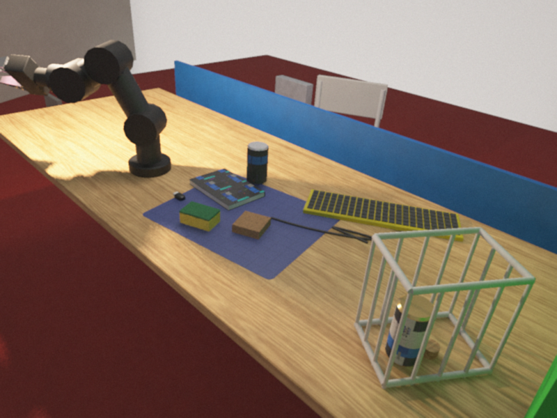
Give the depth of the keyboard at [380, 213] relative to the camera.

About 4.0 ft.

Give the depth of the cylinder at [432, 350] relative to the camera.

About 2.6 ft.

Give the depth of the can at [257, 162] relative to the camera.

About 4.3 ft.

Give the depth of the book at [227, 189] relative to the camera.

About 4.2 ft.

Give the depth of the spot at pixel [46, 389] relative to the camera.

About 5.3 ft.

